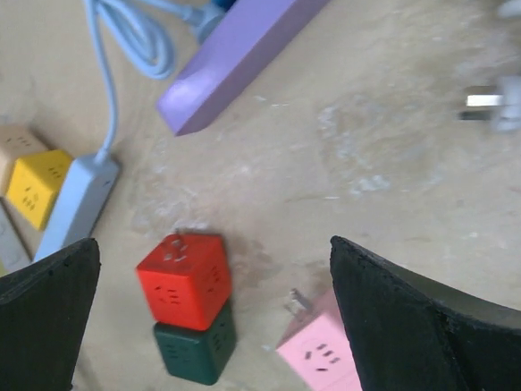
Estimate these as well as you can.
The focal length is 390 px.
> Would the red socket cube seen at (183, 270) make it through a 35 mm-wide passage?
No.
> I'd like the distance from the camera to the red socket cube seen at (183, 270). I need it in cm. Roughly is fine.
Depth: 32 cm.
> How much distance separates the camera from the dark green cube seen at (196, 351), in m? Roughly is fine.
I'd say 0.33 m.
